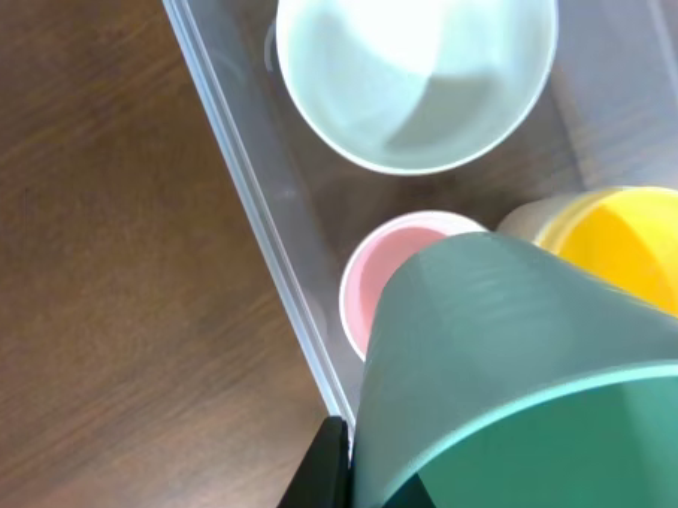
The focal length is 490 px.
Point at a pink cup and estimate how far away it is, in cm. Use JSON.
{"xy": [414, 230], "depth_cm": 20.0}
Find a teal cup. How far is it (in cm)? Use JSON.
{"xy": [577, 420], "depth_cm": 12.7}
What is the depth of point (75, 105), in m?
0.286
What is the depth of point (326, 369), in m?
0.208
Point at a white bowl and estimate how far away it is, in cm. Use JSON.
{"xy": [417, 73], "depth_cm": 25.6}
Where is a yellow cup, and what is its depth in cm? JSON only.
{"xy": [636, 233], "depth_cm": 22.3}
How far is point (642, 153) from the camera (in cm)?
28.3
